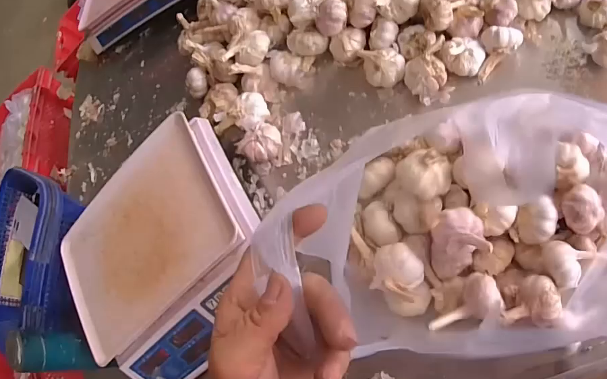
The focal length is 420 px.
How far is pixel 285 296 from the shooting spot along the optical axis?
7.80 inches

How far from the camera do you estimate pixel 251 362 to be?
0.195 metres

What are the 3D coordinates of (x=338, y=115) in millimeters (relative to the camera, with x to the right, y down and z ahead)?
(50, -110, 617)

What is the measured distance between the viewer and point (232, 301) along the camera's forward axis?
0.729 ft

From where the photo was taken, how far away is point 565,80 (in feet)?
1.617

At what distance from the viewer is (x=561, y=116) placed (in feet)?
0.918

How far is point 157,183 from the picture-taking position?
55.7 cm

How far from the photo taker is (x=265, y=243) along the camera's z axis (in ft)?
0.751

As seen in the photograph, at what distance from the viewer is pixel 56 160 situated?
4.313 feet

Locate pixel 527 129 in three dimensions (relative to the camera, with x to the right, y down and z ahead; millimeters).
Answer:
(171, -50, 286)

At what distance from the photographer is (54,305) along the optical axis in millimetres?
640
